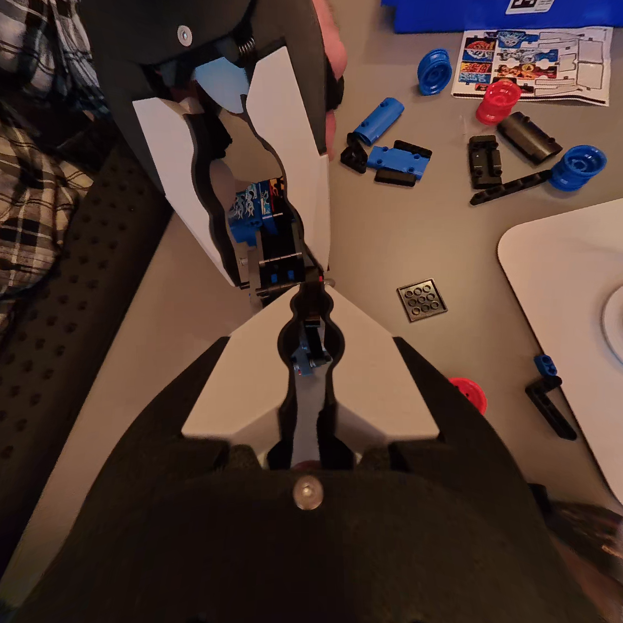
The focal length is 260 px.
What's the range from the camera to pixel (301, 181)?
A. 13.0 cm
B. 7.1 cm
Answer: A.
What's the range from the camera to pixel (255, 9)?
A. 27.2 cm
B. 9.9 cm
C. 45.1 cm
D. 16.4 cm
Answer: B.
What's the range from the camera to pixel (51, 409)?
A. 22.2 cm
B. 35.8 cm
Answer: A.
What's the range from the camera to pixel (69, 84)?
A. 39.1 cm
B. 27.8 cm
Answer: B.
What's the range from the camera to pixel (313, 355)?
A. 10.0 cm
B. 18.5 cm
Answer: B.
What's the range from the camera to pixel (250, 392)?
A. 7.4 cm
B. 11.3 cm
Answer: A.
